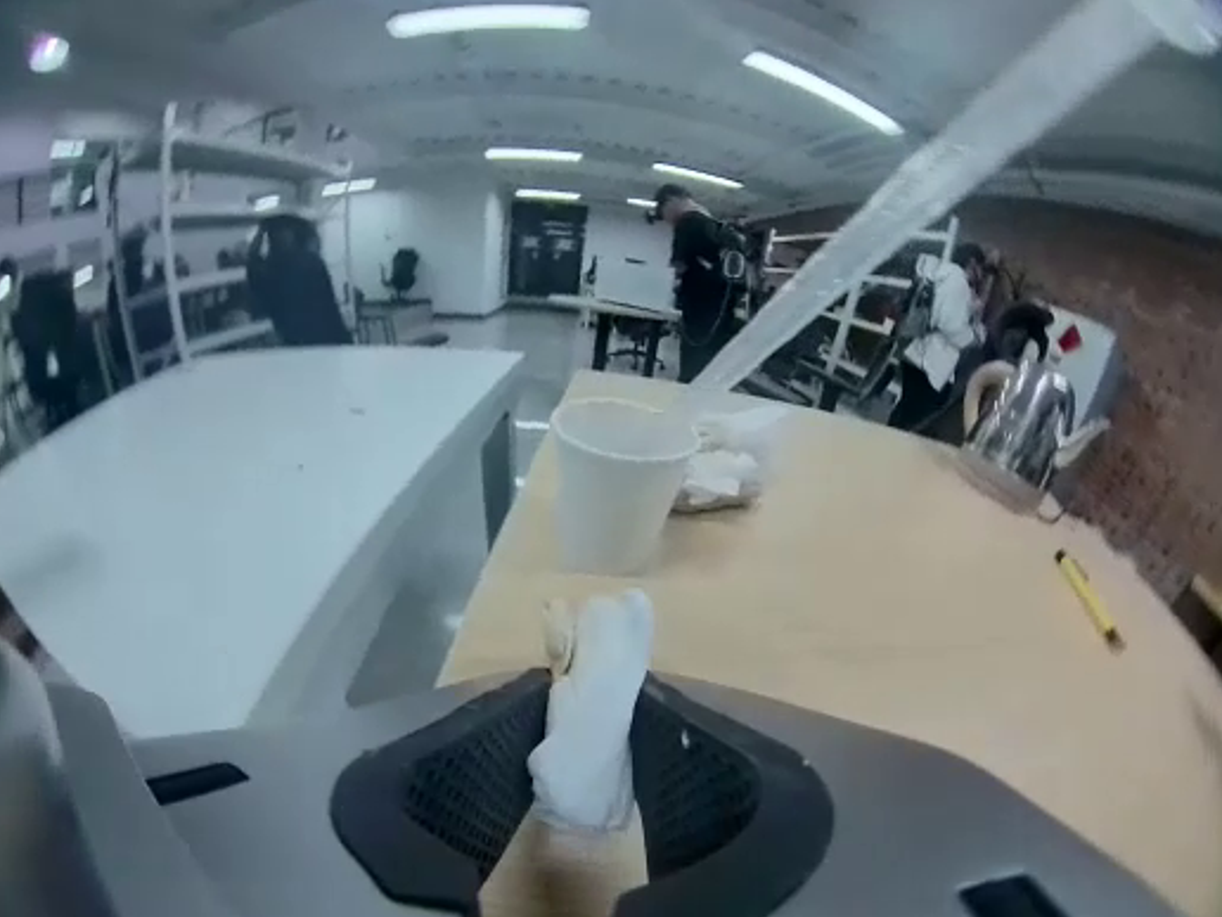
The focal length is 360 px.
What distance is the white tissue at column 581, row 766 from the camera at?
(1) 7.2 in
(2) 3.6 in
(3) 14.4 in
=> 2
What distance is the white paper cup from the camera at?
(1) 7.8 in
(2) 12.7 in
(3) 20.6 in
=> 1
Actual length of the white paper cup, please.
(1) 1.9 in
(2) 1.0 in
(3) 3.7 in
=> 3
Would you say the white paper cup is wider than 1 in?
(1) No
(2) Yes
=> 2
